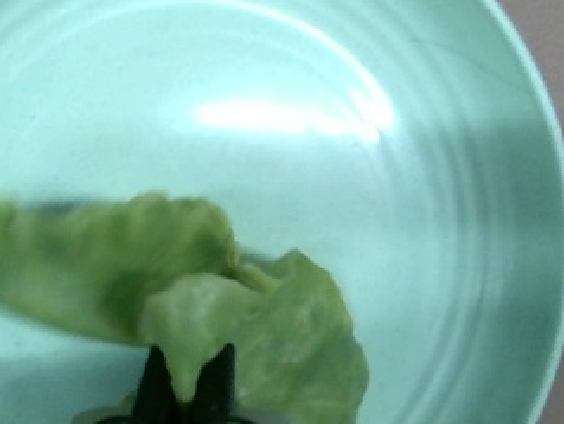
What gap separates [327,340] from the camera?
15.3 cm

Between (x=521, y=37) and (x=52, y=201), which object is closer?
(x=52, y=201)

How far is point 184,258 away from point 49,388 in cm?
5.4

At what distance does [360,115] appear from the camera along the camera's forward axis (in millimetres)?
187

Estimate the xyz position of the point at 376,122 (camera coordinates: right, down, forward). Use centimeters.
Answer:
(2.6, -2.5, 18.9)

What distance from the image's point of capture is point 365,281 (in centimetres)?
19.2

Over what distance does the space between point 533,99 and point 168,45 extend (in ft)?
0.338

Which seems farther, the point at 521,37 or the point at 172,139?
the point at 521,37

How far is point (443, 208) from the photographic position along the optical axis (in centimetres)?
19.6

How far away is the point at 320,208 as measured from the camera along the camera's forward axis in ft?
0.612

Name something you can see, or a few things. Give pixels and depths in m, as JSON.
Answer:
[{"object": "leaf", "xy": [106, 262], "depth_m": 0.149}]

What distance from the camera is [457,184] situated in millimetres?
195

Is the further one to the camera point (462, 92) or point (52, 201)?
point (462, 92)

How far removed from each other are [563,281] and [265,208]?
0.289 feet

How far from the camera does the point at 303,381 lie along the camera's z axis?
0.151 metres

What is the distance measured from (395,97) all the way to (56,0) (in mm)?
94

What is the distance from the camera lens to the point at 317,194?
0.610ft

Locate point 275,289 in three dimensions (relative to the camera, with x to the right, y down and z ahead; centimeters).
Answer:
(-0.2, 1.7, 15.0)
